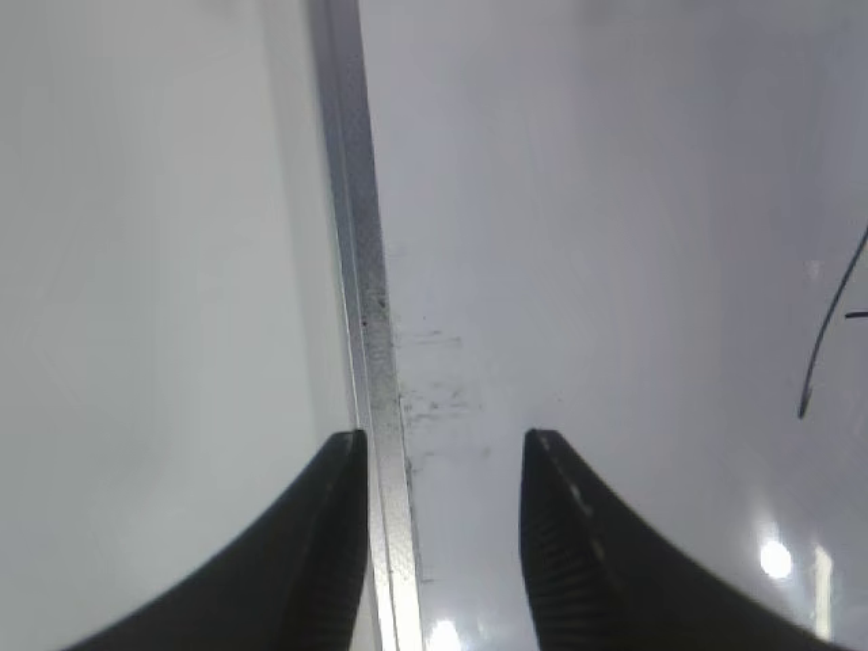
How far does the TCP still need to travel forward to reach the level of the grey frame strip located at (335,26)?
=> 154mm forward.
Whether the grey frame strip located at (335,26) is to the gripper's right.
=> No
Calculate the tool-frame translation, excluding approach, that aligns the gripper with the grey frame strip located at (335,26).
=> 38mm left, 82mm up.
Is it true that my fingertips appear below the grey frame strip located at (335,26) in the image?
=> Yes.
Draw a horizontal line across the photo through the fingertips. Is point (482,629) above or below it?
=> Below.
